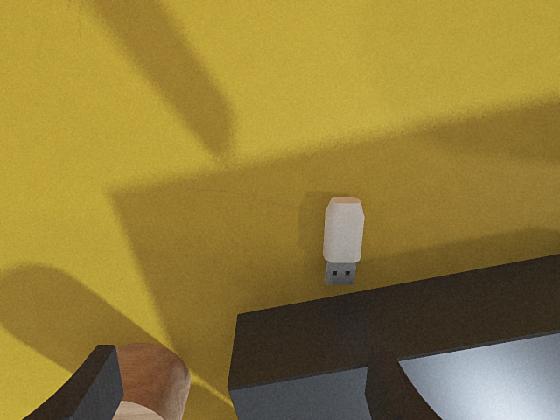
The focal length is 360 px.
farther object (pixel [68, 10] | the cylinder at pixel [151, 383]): cylinder at pixel [151, 383]
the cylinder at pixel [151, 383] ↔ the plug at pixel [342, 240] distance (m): 0.099
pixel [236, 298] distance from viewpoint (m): 0.159
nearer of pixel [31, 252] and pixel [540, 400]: pixel [540, 400]
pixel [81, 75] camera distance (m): 0.125
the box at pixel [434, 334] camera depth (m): 0.126
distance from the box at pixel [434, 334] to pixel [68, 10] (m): 0.166
